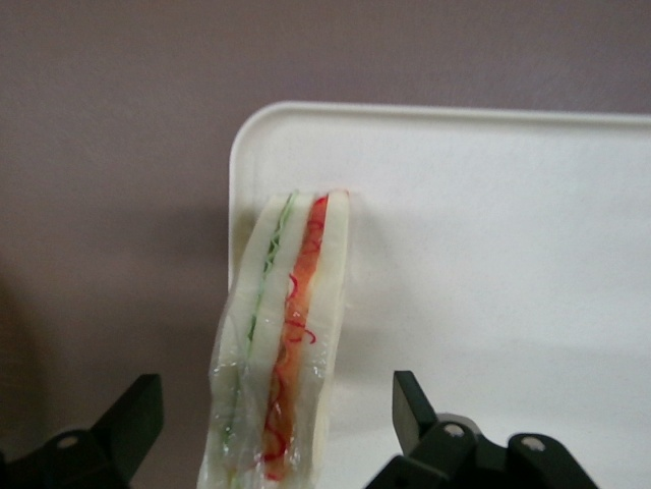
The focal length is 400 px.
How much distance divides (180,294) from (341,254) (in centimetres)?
12.5

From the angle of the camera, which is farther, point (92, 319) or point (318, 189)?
point (92, 319)

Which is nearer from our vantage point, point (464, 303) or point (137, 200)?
point (464, 303)

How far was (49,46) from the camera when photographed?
239mm

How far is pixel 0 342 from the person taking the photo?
0.284 metres

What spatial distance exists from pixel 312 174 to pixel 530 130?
11.8cm

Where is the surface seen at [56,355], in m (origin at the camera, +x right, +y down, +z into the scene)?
(-0.193, 0.075, 0.278)

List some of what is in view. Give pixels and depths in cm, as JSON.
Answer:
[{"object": "sandwich", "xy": [280, 335], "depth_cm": 16.1}]

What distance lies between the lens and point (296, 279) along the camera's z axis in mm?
172

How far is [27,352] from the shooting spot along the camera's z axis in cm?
28.2

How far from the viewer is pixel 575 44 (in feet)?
0.643

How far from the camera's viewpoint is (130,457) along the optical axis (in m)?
0.121

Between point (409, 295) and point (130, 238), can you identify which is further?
point (130, 238)

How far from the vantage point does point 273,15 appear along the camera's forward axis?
0.216 m

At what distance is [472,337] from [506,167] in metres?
0.097

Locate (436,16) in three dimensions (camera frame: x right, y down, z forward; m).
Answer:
(0.056, -0.121, 0.204)

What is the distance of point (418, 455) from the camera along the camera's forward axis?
96 millimetres

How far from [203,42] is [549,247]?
0.225 m
